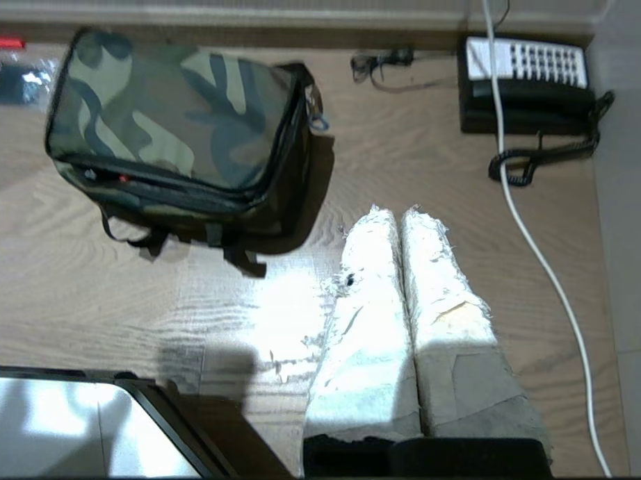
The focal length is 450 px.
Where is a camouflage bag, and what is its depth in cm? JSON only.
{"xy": [179, 134], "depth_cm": 55.9}
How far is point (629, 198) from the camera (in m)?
0.63
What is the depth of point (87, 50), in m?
0.59
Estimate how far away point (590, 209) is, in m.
0.72
